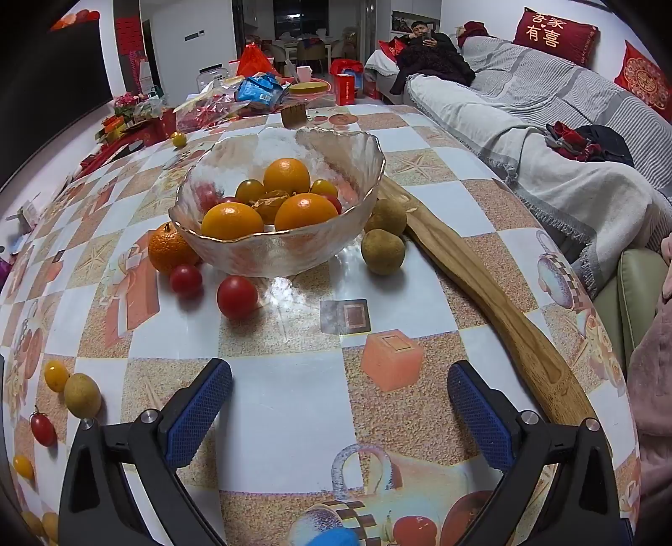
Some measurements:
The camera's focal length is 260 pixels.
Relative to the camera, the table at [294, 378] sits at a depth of 11cm.
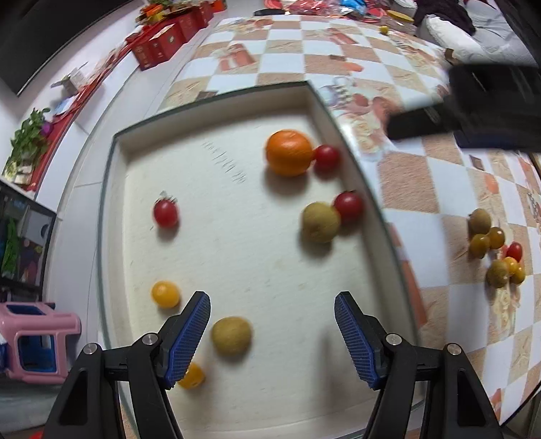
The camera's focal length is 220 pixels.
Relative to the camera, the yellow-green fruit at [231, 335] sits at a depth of 12cm.
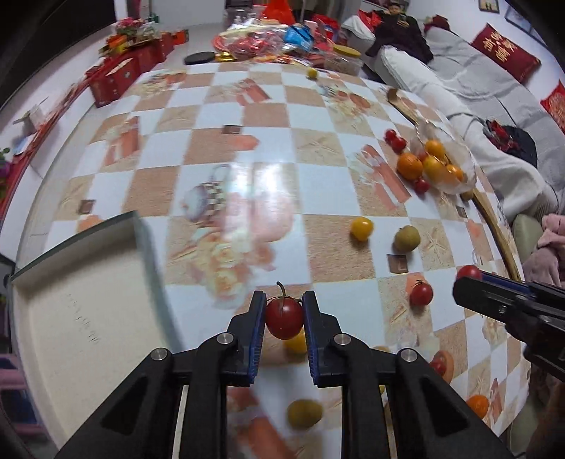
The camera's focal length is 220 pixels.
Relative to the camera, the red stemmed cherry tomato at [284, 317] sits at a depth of 11cm.
